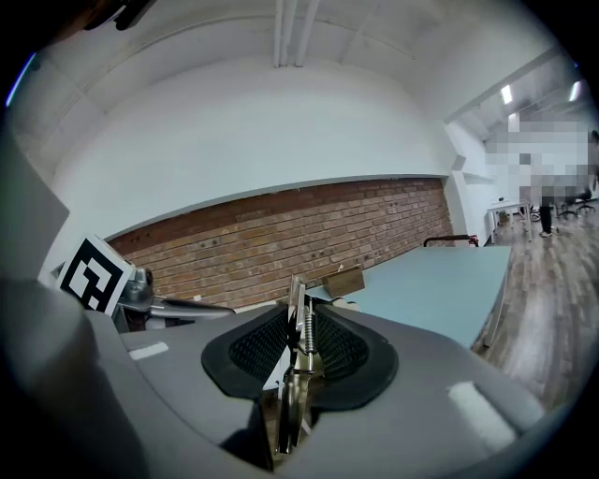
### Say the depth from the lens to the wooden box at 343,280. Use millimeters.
I'd say 659 millimeters.

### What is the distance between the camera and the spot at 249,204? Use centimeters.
Approximately 83.9 centimeters.

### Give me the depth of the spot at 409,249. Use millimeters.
The spot at 409,249 sits about 1051 millimeters away.

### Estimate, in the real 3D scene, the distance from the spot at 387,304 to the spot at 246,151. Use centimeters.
Just about 103.5 centimeters.

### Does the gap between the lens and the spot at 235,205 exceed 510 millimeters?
Yep.

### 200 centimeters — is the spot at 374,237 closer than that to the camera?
Yep.

